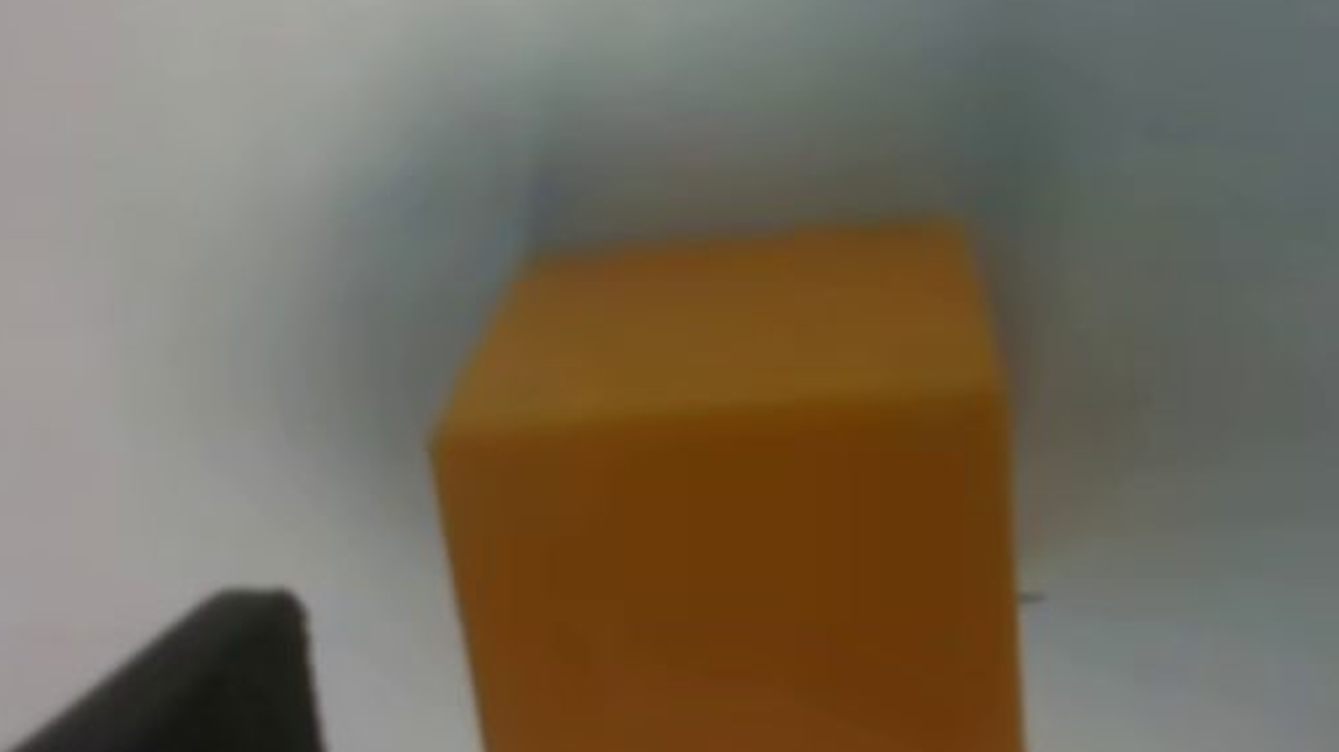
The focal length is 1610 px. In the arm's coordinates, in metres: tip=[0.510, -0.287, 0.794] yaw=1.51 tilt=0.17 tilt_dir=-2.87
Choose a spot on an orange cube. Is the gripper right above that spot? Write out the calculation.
Orange cube: at (745, 532)
Where the gripper would land: (833, 643)
Gap right in the picture ≈ -0.007 m
Gap up in the picture ≈ 0.009 m
Picture right, in the arm's axes = (cos(yaw), sin(yaw)) = (cos(1.51), sin(1.51)) = (0.061, 0.998)
Picture up, in the arm's axes = (-sin(yaw), cos(yaw)) = (-0.998, 0.061)
Move = gap right · picture right + gap up · picture up = -0.007 · (0.061, 0.998) + 0.009 · (-0.998, 0.061) = (-0.009, -0.006) m
New position = tip + move = (0.510, -0.287) + (-0.009, -0.006) = (0.501, -0.293) m
Length of the move = √((-0.009)² + (-0.006)²) = 0.011 m
Lined up (within 0.02 m)? 0.011 < 0.02, so yes
